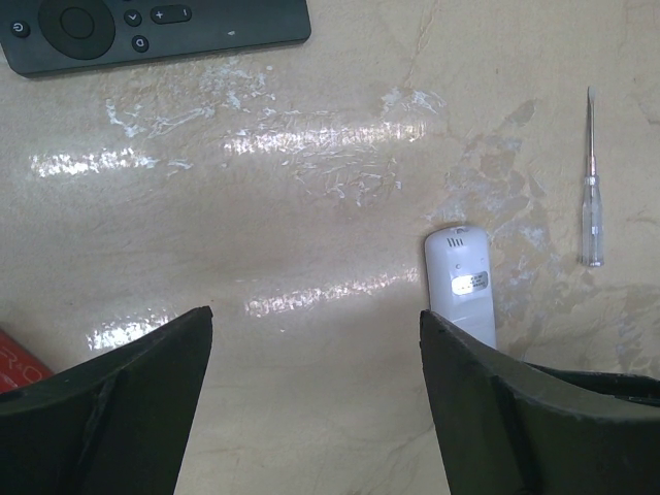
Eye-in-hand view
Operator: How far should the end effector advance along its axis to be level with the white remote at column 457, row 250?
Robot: 3.7 inches
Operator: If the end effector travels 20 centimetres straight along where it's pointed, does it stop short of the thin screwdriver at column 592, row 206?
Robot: no
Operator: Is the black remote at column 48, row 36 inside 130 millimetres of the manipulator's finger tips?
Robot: no
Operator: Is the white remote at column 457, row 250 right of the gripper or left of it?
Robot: right
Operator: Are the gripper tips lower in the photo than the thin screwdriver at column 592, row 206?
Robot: yes
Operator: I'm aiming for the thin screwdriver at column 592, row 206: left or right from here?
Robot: right
